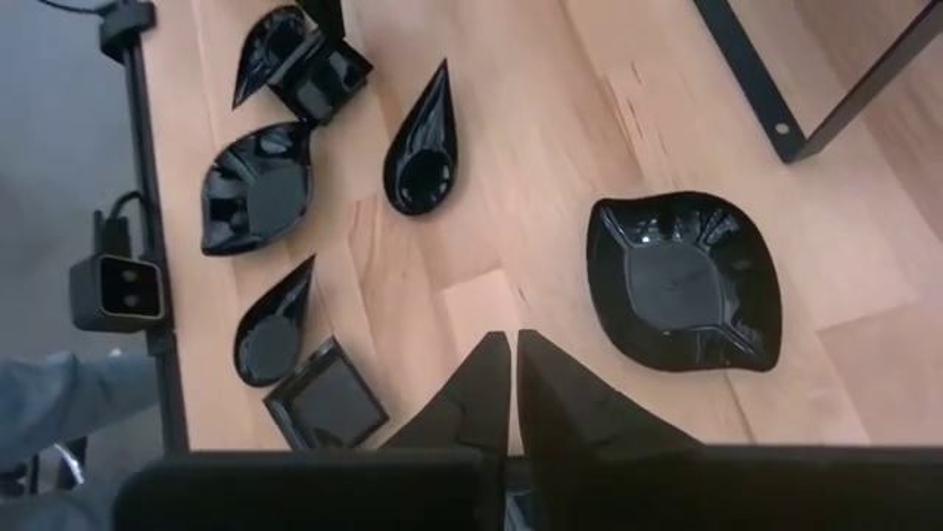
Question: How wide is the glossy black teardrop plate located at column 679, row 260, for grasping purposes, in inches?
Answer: 3.4 inches

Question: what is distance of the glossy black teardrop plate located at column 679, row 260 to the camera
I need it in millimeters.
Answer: 237 millimeters

